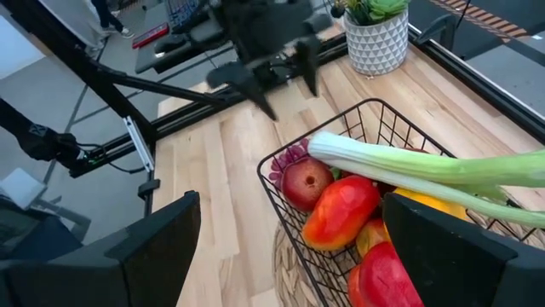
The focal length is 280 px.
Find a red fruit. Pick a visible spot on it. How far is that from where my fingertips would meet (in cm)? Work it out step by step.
Where the fingertips would meet: at (297, 202), depth ≈ 10.9 cm
Red fruit: at (307, 178), depth ≈ 39.4 cm
Forward = object depth − fingertip depth = 39.4 − 10.9 = 28.5 cm
Right of the fingertips ≈ 4.2 cm
Down from the fingertips ≈ 1.5 cm
Straight-line distance = √(forward² + right² + down²) = √(28.5² + 4.2² + 1.5²) = 28.8 cm
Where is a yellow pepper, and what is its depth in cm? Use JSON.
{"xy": [455, 208], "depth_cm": 26.4}
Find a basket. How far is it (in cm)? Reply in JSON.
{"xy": [371, 123], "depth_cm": 57.5}
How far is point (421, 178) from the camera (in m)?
0.275
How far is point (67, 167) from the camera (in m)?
0.799
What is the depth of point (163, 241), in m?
0.074
